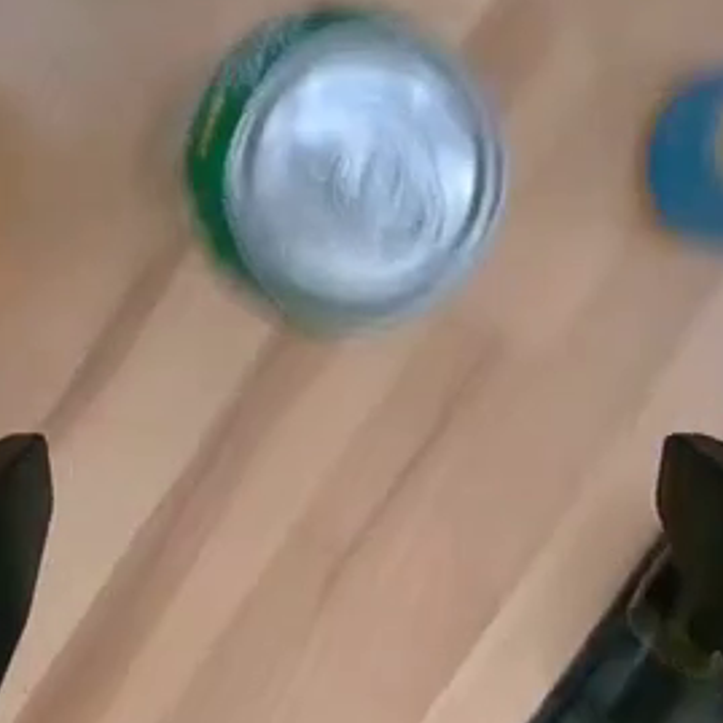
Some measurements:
Operator: For this image, determine the depth of the green Sprite can near 348,154. No need to be exact.
Robot: 0.16 m
Operator: What's the grasp width for the green Sprite can near 348,154? No need to be exact.
Robot: 0.06 m
